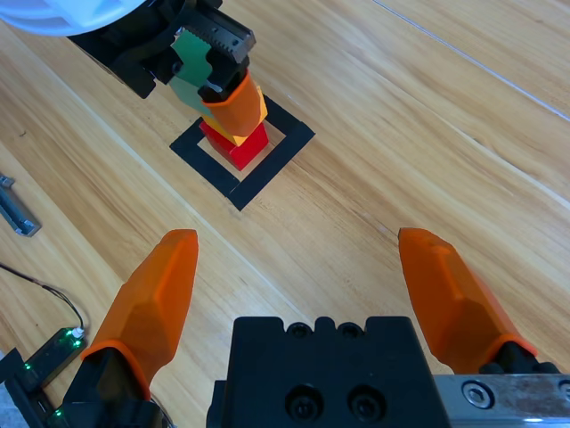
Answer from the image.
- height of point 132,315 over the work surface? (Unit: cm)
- 21.2 centimeters.
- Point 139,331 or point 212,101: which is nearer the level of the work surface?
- Point 212,101.
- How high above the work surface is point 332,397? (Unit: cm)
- 23.0 centimeters.
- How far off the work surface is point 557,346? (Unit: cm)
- 0.0 centimeters.
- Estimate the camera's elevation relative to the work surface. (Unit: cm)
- 30.2 centimeters.
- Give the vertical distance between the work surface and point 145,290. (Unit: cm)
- 20.7 centimeters.
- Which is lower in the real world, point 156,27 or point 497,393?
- Point 156,27.
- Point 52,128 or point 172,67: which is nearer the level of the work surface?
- Point 52,128.
